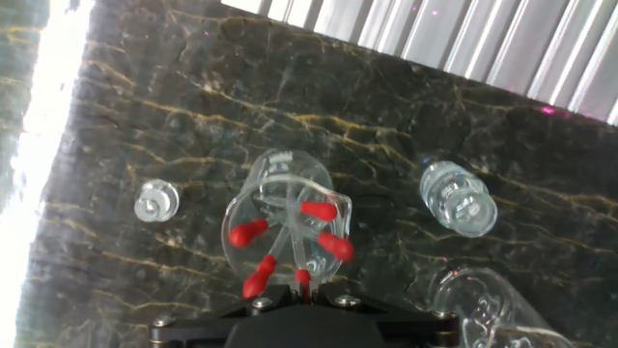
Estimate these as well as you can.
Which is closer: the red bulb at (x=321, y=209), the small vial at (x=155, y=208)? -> red bulb
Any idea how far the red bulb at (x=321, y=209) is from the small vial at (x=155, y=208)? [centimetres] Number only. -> 17.0
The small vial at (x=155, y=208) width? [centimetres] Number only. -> 3.4
